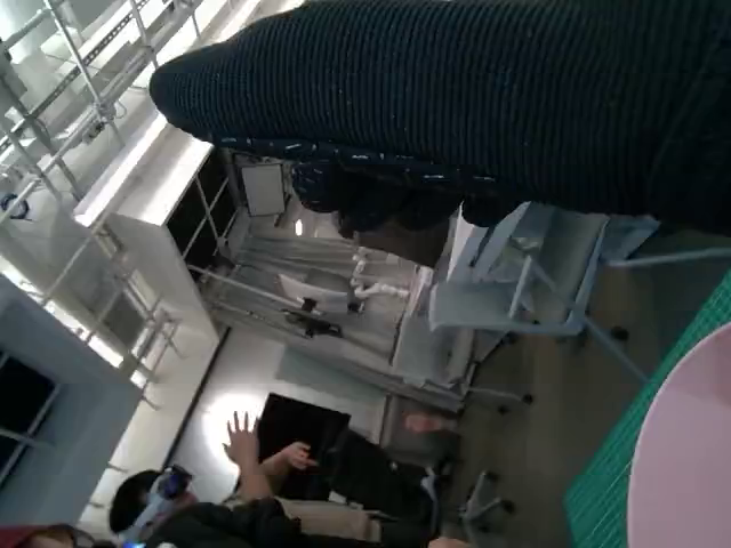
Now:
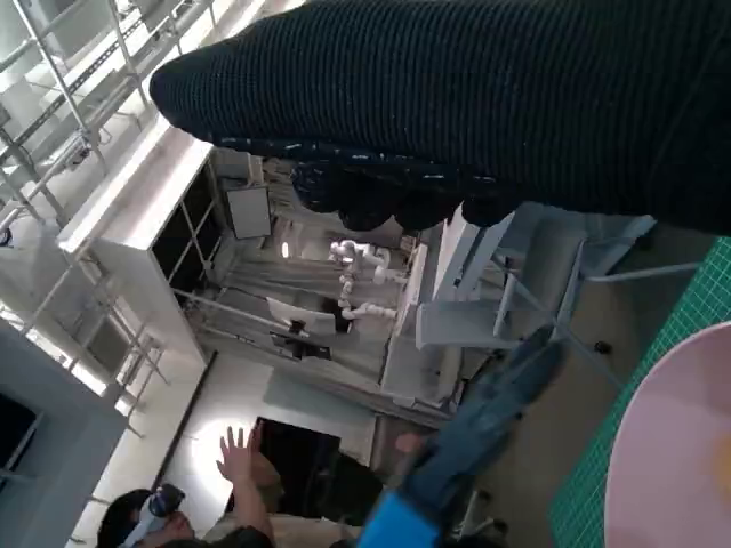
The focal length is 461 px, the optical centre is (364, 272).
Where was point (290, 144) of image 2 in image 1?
on the gripper
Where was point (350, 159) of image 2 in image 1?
on the gripper
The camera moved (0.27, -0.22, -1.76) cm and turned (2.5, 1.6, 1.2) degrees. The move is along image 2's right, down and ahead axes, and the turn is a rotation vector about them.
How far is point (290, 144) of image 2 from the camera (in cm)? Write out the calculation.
Same point in image 1: it moves with the camera, so can't triangulate
Depth by eye ≈ 9.4 cm
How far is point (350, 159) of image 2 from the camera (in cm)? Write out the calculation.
Same point in image 1: it moves with the camera, so can't triangulate
Depth by eye ≈ 9.4 cm
